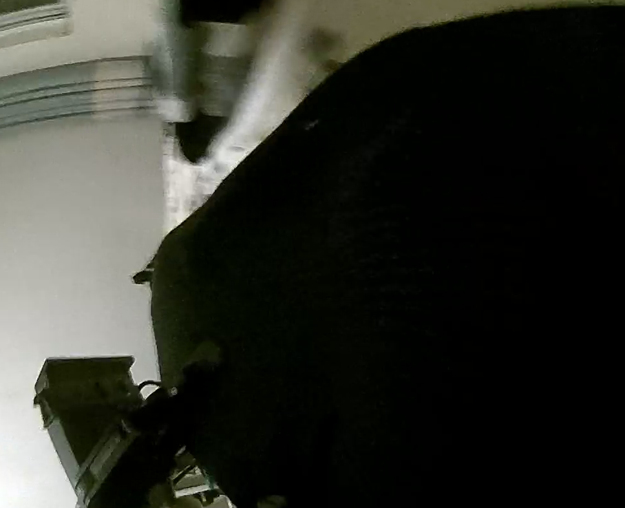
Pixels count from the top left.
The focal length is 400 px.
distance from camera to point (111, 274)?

5.9 feet

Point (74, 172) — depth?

5.9 feet

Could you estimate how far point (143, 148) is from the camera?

6.2 feet

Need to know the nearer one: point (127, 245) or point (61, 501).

point (61, 501)

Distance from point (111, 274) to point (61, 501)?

3.5 feet

